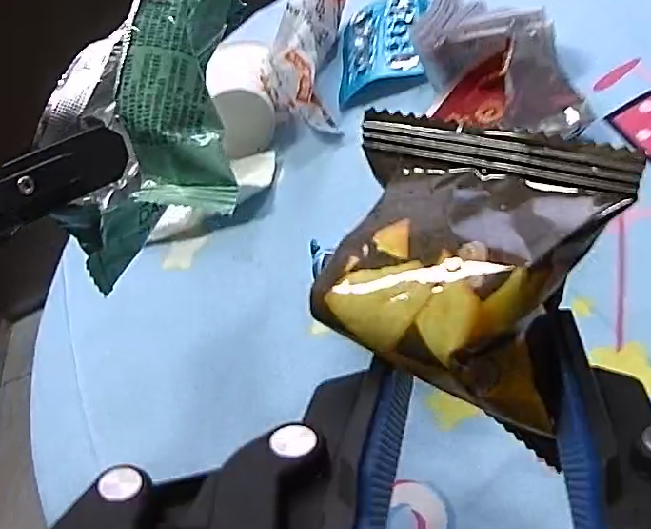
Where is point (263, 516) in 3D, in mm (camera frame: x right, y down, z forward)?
(-10, 32, 71)

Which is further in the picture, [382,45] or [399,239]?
[382,45]

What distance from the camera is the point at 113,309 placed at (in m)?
0.376

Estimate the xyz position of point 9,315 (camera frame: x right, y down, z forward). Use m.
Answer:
(-0.981, 0.181, 1.600)

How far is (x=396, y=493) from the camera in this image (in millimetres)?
218

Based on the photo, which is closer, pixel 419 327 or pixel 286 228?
pixel 419 327

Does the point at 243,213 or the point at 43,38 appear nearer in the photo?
the point at 243,213

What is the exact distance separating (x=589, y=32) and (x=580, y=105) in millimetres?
81

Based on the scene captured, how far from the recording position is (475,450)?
21.0 cm

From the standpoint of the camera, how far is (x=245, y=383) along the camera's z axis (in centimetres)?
28.7

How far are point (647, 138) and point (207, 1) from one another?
0.200m

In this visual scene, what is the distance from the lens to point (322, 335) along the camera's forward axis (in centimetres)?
27.8

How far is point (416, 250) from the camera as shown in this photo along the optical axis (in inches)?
3.90

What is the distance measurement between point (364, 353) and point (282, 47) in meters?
0.215

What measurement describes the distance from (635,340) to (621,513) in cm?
15.3

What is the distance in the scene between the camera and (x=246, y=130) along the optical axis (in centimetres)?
36.6

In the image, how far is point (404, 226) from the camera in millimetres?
103

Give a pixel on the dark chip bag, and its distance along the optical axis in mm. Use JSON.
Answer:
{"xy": [480, 253], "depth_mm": 92}
